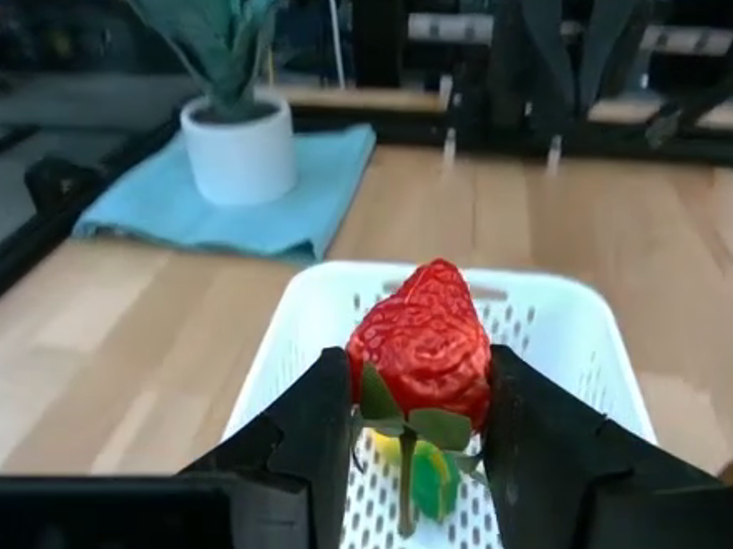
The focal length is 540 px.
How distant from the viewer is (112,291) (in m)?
0.381

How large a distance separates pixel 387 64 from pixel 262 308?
2.020 ft

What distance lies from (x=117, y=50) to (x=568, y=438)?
3792 mm

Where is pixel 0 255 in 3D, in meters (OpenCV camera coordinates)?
(-0.270, -0.014, 0.396)

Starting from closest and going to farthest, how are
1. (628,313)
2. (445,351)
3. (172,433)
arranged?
(445,351)
(172,433)
(628,313)

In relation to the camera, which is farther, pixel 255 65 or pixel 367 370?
pixel 255 65

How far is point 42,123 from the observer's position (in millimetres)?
2676

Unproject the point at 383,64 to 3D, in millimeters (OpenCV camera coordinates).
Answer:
(27, -334, 858)

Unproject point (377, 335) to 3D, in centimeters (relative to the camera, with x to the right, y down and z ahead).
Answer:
(0.2, 1.1, 9.9)

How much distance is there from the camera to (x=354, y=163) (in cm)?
51.5

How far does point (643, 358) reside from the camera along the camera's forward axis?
32.8 cm

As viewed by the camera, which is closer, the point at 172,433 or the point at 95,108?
the point at 172,433

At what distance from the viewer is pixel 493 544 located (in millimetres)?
233

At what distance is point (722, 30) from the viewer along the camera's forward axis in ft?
0.950

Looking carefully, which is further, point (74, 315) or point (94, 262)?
point (94, 262)

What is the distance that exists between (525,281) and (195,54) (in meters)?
0.307

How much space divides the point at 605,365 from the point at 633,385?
2.2cm

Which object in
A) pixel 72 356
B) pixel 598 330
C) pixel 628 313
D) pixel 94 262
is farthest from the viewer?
pixel 94 262

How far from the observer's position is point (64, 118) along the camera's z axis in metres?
2.716

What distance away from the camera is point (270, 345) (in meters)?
0.220

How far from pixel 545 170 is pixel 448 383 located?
0.483 meters

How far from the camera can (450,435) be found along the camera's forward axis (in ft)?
0.301

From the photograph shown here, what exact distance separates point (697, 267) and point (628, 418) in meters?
0.263
